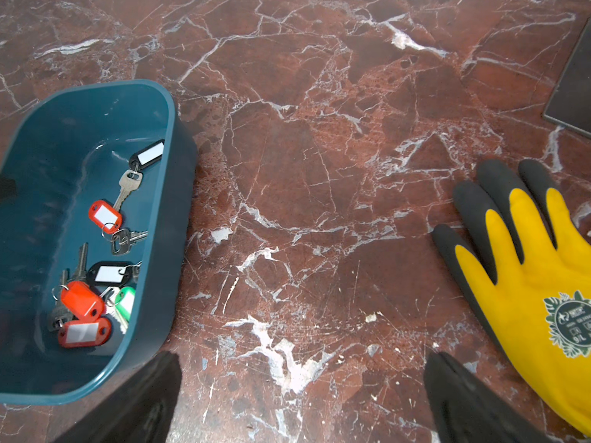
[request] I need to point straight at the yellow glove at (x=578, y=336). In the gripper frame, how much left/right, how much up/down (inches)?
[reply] right by 7.4 inches, down by 2.4 inches
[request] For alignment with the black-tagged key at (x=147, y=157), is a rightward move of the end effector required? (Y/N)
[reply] N
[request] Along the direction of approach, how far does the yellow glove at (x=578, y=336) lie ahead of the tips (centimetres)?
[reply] 6.2 centimetres
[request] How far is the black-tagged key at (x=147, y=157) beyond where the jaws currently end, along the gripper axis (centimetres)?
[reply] 21.7 centimetres
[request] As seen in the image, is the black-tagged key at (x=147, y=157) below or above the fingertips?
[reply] above
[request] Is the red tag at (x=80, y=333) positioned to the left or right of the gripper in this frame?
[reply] left
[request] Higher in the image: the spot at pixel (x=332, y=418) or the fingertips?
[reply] the fingertips
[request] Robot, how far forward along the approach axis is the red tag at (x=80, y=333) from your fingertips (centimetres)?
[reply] 10.1 centimetres
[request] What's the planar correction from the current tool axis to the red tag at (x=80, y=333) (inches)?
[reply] left by 7.9 inches, down by 4.2 inches
